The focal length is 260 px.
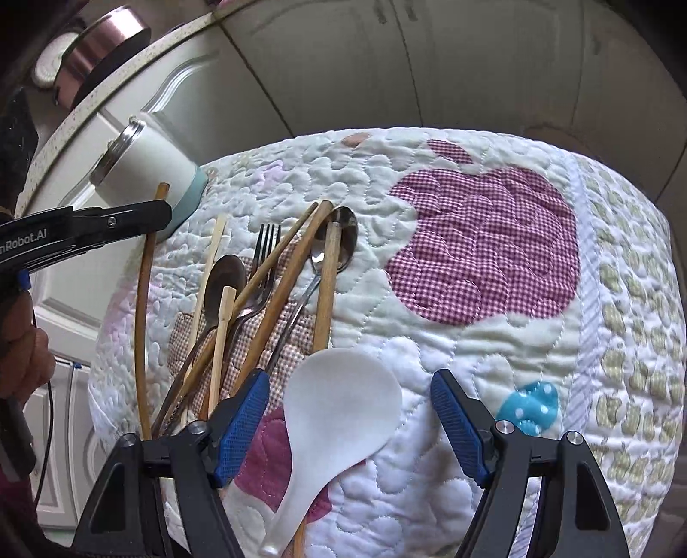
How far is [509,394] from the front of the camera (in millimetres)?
102

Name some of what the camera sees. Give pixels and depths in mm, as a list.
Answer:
- white rice spoon [343, 394]: 118 mm

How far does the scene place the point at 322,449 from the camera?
0.114 metres

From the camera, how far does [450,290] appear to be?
5.12 inches

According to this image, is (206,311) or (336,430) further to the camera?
(206,311)

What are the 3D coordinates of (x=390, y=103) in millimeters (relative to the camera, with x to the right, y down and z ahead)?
(128, -582, 597)

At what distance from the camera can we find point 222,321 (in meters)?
0.151

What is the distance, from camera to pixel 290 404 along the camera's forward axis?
11.9 cm

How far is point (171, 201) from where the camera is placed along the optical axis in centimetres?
21.9

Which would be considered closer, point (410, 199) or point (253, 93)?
point (410, 199)

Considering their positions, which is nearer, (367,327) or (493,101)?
(367,327)

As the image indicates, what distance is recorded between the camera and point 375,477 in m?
0.108

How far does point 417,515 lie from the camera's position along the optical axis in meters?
0.094

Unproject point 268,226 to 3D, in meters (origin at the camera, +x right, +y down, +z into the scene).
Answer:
(-0.056, -0.057, 0.180)

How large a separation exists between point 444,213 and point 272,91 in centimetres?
83.2

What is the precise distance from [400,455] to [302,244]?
13.2cm

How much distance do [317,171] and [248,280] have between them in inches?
3.98

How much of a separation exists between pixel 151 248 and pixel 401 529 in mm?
206
